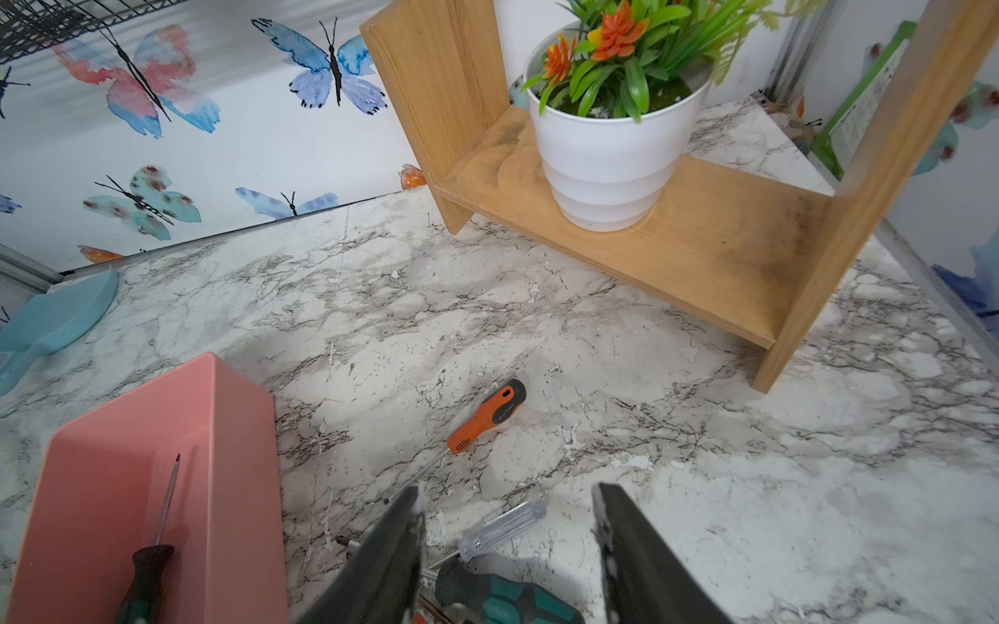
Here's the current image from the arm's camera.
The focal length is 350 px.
Query: Assuming the orange screwdriver at pixel (486, 416) stays put, should the dark-handled screwdriver at pixel (145, 572) be carried down or up in the picture to reach it? Answer in JSON.
Result: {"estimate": "up"}
Query: Name the horizontal side of the dark-handled screwdriver at pixel (145, 572), as seen in the picture, where the gripper is. Answer in JSON.
Result: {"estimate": "right"}
Query: Is the end effector offset to the right relative to the orange screwdriver at pixel (486, 416)? Answer in JSON.
Result: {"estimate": true}
